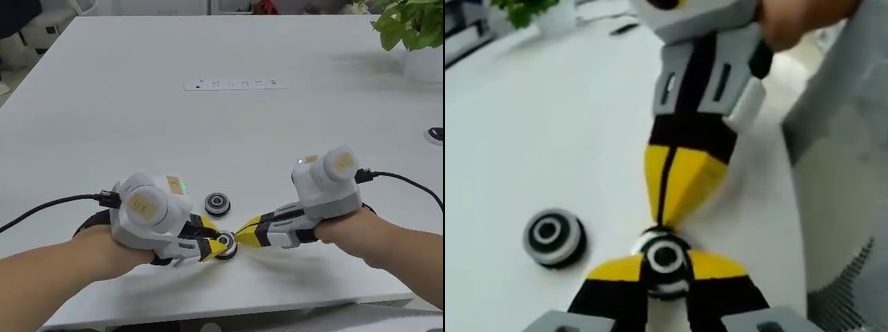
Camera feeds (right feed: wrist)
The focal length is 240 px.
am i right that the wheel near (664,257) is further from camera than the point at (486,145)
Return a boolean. false
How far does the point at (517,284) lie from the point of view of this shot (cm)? about 12.9 cm
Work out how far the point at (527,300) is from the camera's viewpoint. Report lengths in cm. about 12.1 cm
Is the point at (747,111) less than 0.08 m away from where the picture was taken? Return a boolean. false
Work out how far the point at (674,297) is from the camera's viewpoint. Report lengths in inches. about 4.9 in
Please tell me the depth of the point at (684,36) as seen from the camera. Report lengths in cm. about 14.5 cm
